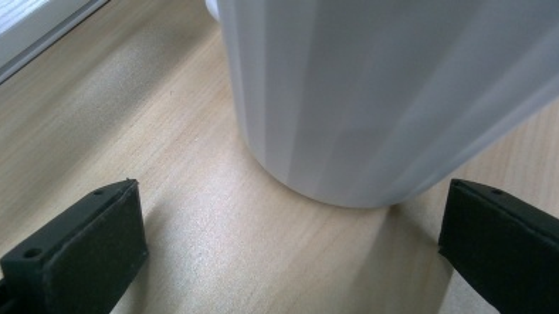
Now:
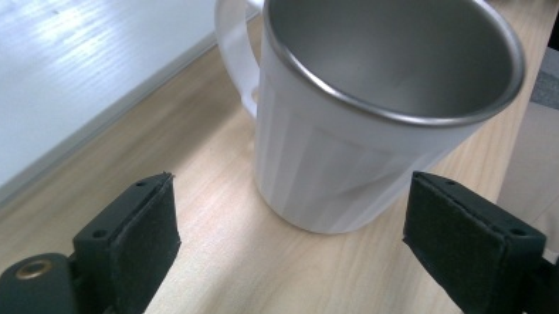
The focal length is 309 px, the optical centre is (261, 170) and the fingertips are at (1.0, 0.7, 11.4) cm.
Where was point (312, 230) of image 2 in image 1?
[341, 205]
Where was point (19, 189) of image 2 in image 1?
out of view
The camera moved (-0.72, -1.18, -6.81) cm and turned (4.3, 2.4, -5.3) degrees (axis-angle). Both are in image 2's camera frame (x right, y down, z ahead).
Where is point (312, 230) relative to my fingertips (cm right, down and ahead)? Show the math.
In image 1: (341, 205)
Lens distortion: small
Corrected for the turn = (341, 205) rotated by (-4.3, -2.4, 5.3) degrees = (324, 235)
Shift in x = 324 - 312 = 12 px
Pixels from centre = 324 - 261 = 63 px
Depth = (focal length * move right - pixels from centre * move ahead) / shift = (309 * (-0.72) - 63 * (-6.81)) / 12 = (-222.48 - (-429.03)) / 12 = 206.55 / 12 = 17.2 cm
Right of the camera = (x - centre x) * depth / focal length = (312 - 261) * 17.2 / 309 = 2.8 cm
Down from the camera = (y - centre y) * depth / focal length = (230 - 170) * 17.2 / 309 = 3.3 cm
From the fingertips = (right, down, depth) - fingertips = (2.8, 3.3, 17.2) - (1.0, 0.7, 11.4) = (1.8, 2.6, 5.8) cm
Between the fingers? no
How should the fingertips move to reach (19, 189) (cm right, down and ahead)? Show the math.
In image 1: out of view, so can't triangulate
Estimated depth: about 15.9 cm
Right of the camera = (x - centre x) * depth / focal length = (19 - 261) * 15.9 / 309 = -12.5 cm
Down from the camera = (y - centre y) * depth / focal length = (189 - 170) * 15.9 / 309 = 1.0 cm
From the fingertips = (right, down, depth) - fingertips = (-12.5, 1.0, 15.9) - (1.0, 0.7, 11.4) = (-13.5, 0.3, 4.5) cm
Between the fingers? no
